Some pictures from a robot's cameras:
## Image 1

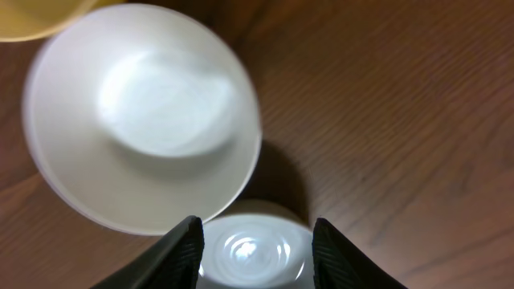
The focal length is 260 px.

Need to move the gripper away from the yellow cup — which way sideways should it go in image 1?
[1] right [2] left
1

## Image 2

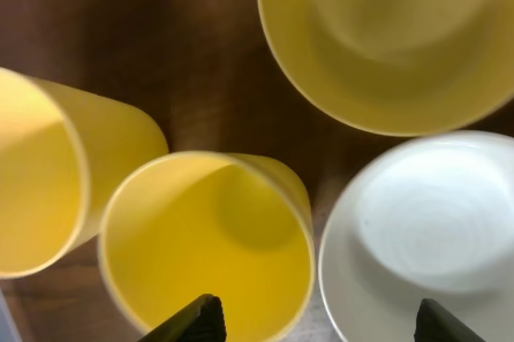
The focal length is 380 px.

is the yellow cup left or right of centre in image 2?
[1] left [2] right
1

